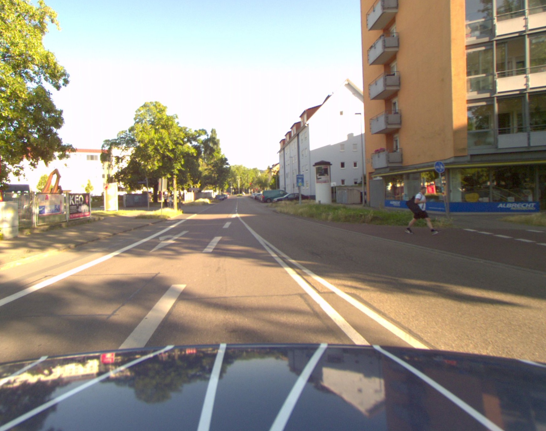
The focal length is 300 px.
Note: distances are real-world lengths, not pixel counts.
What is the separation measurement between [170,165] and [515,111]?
22.3 metres

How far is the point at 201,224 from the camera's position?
16.9m

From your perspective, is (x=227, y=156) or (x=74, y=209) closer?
(x=74, y=209)

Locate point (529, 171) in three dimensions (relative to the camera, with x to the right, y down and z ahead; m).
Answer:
(12.78, -2.36, 17.68)

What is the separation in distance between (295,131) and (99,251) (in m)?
55.5

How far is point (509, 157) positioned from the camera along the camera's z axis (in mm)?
16627

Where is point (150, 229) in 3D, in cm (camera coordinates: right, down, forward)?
(-670, 76, 1516)

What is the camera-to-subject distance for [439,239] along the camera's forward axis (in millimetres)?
11242

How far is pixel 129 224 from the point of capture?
16587mm

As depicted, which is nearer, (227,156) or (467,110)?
(467,110)

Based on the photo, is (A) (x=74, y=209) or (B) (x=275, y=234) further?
(A) (x=74, y=209)

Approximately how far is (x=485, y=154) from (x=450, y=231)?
6.37 metres

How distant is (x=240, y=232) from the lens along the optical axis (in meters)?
13.2

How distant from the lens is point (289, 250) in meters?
8.97

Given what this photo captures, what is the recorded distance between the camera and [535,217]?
14843 mm

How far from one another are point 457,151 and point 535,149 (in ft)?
9.84

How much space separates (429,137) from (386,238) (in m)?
11.2

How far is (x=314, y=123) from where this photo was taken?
4803 centimetres

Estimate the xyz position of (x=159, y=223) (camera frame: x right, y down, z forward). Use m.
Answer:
(-7.50, 0.54, 18.44)

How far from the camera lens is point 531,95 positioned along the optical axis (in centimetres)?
1615

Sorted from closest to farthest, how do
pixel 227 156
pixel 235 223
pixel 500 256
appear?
pixel 500 256, pixel 235 223, pixel 227 156

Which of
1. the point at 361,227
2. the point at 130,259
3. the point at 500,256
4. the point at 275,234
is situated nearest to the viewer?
the point at 130,259

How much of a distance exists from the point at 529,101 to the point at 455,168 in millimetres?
5039
